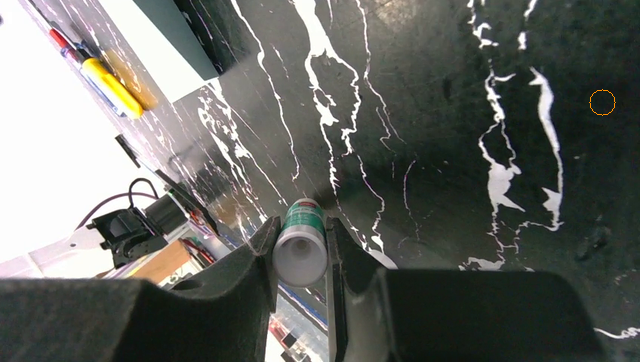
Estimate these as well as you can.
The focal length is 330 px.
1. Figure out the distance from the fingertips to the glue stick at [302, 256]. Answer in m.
approx. 0.033 meters
